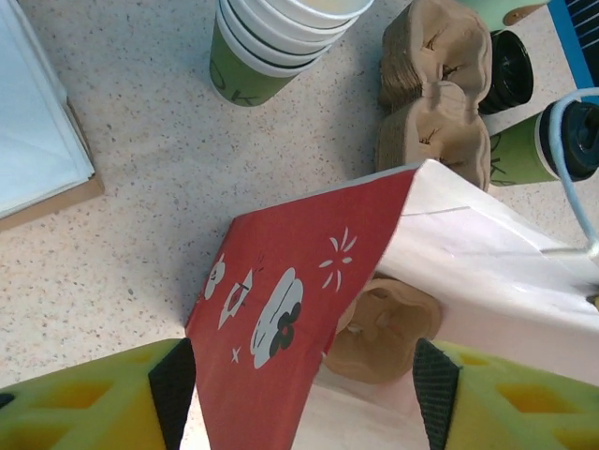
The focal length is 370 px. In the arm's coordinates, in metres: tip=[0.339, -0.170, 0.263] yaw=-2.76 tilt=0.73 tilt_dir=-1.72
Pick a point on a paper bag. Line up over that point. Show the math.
Paper bag: at (319, 272)
Spot straight below the gripper: (188, 300)
Error right in the image: about 0.019 m
Error up in the image: about 0.023 m
Image right, in the arm's axes = (cos(yaw), sin(yaw)) = (cos(-2.76), sin(-2.76)) = (-0.928, -0.372)
Image up, in the arm's axes = (-sin(yaw), cos(yaw)) = (0.372, -0.928)
Move = error right * image right + error up * image up = 0.019 * (-0.928, -0.372) + 0.023 * (0.372, -0.928) = (-0.009, -0.028) m
New position = tip + move = (0.339, -0.170) + (-0.009, -0.028) = (0.330, -0.198) m
Length of the move = sqrt((-0.009)^2 + (-0.028)^2) = 0.029 m
Lined up before moving (within 0.02 m)? 0.029 >= 0.02, so no
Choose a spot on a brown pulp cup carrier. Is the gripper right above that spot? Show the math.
Brown pulp cup carrier: at (375, 335)
Spot straight below the gripper: (188, 300)
Error right in the image: about 0.174 m
Error up in the image: about -0.034 m
Image right, in the arm's axes = (cos(yaw), sin(yaw)) = (cos(-2.76), sin(-2.76)) = (-0.928, -0.372)
Image up, in the arm's axes = (-sin(yaw), cos(yaw)) = (0.372, -0.928)
Move = error right * image right + error up * image up = 0.174 * (-0.928, -0.372) + (-0.034) * (0.372, -0.928) = (-0.174, -0.033) m
New position = tip + move = (0.339, -0.170) + (-0.174, -0.033) = (0.165, -0.203) m
Length of the move = sqrt((-0.174)^2 + (-0.033)^2) = 0.177 m
Lined up (within 0.02 m)? 0.177 >= 0.02, so no
